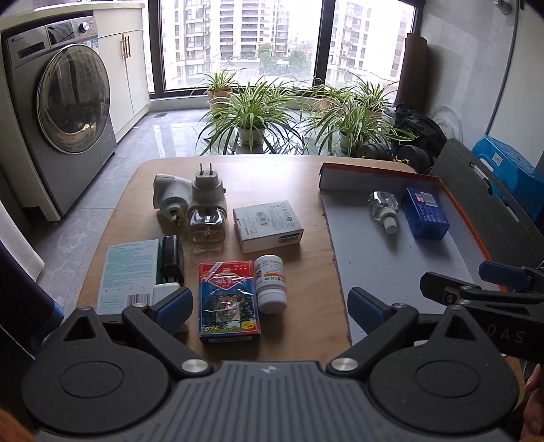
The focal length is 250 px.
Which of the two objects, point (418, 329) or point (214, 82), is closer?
point (418, 329)

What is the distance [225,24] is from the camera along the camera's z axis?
1271 mm

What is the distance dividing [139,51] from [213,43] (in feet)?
1.70

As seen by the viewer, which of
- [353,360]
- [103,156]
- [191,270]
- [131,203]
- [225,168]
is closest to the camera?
[353,360]

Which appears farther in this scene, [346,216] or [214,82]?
[214,82]

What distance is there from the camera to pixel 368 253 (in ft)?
1.02

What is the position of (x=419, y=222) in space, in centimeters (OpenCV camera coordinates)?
(21.4, -1.4, 32.2)

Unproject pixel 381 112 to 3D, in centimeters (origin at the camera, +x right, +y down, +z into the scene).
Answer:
(71.9, -78.1, 140.3)

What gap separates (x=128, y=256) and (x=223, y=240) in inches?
4.62

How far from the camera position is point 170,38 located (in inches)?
51.47

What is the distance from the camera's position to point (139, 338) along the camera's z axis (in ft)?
0.24

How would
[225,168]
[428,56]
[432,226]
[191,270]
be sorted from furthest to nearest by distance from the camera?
[428,56] > [225,168] > [432,226] > [191,270]

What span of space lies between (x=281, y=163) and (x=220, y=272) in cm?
26.3

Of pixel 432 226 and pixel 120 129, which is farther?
pixel 120 129

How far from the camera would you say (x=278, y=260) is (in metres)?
0.27

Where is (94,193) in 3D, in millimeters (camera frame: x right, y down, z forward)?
(-804, -179, 942)

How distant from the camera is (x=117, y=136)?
1.21 m

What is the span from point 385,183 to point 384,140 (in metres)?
0.85

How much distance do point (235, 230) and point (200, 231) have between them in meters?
0.05

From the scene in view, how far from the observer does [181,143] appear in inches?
50.14

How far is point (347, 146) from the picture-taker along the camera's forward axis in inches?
44.48

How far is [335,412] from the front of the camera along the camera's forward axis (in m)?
0.04

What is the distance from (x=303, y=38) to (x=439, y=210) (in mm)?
1674
